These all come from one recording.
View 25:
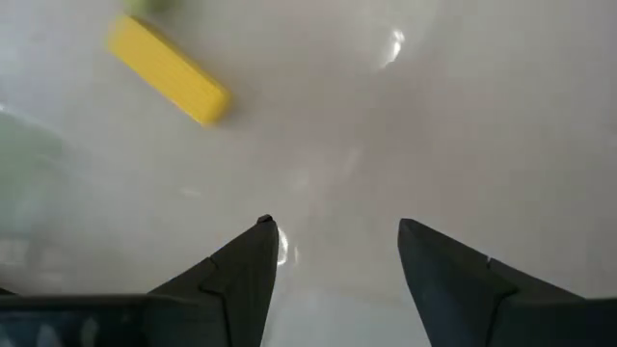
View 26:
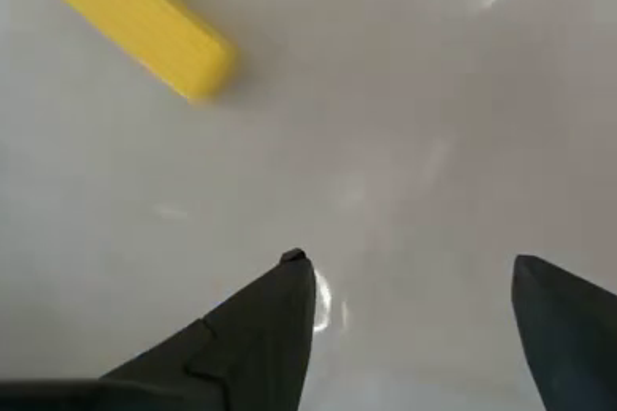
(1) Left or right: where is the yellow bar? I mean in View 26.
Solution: left
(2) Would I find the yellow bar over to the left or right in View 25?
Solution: left
